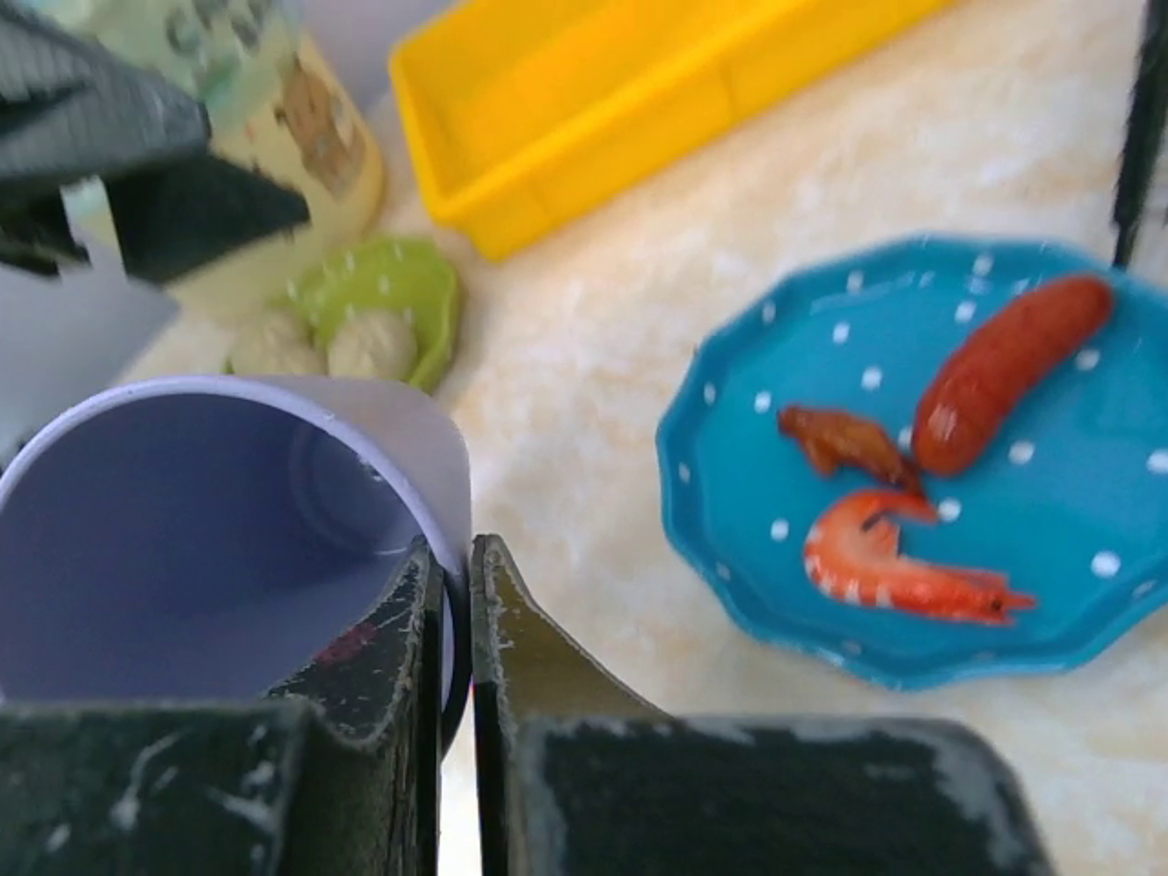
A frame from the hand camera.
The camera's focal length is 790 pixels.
Estimate the red sausage's real width, not how big it looks in the image. Reply in plain English. The real width of the red sausage is roughly 2.7 cm.
Please give distance of the red sausage near <1050, 320> from the plate near <1094, 510>. Reply in plain English. The estimated distance from the plate near <1094, 510> to the red sausage near <1050, 320> is 7.0 cm.
Depth of the plate near <1094, 510> from the viewer? Reply in plain English. From where the picture was taken, the plate near <1094, 510> is about 26.8 cm away.
Quick question, how long is the red sausage? Reply in plain English. At its longest, the red sausage measures roughly 9.3 cm.
